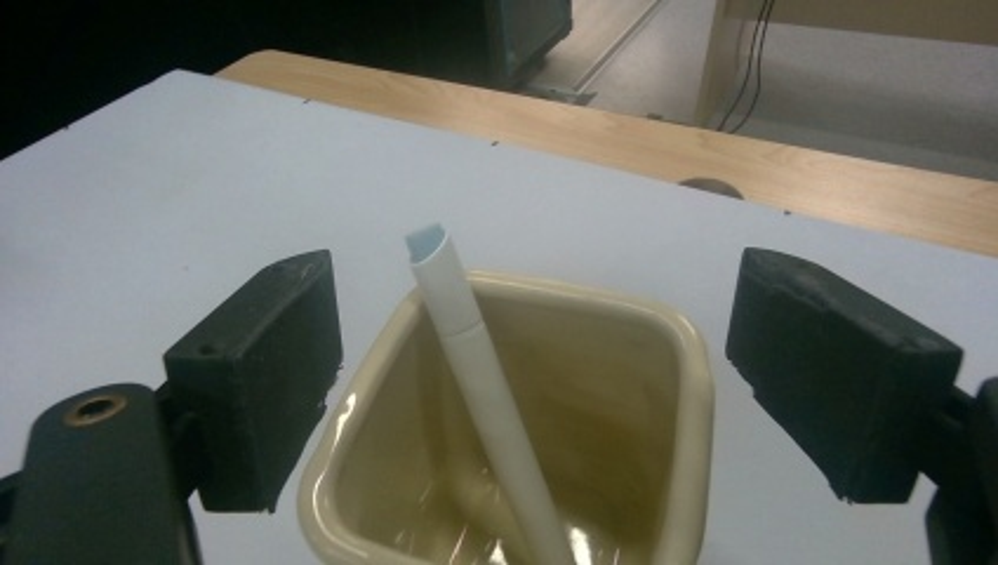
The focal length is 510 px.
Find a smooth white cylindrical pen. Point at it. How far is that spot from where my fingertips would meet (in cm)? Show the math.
Where the fingertips would meet: at (538, 312), depth ~ 11.2 cm
Smooth white cylindrical pen: at (441, 278), depth ~ 12.9 cm
Forward = object depth - fingertip depth = 12.9 - 11.2 = 1.7 cm
Right of the fingertips ~ -2.3 cm
Down from the fingertips ~ -0.7 cm
Distance = sqrt(forward**2 + right**2 + down**2) = sqrt(1.7**2 + (-2.3)**2 + (-0.7)**2) = 2.9 cm
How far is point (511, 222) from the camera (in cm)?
32.0
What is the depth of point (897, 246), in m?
0.273
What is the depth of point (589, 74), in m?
1.746
